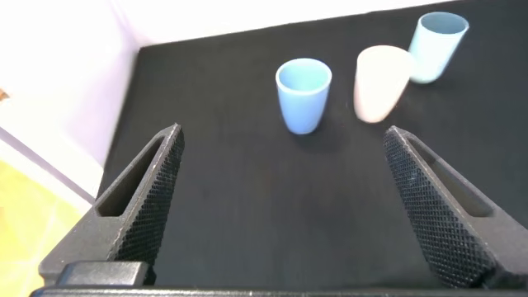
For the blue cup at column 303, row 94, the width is 7.2 centimetres.
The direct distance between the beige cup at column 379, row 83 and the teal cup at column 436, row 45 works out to 12.7 centimetres.
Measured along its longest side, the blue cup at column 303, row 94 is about 11.6 centimetres.
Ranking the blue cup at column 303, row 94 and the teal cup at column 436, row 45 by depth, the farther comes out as the teal cup.
